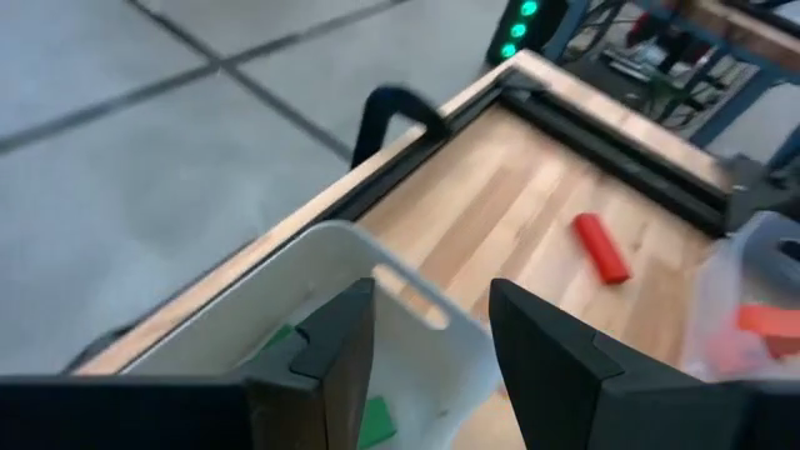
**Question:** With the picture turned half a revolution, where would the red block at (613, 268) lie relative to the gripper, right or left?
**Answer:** Left

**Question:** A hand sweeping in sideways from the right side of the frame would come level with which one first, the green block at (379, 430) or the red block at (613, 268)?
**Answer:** The red block

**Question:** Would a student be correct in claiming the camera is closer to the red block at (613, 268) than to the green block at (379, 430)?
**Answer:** No

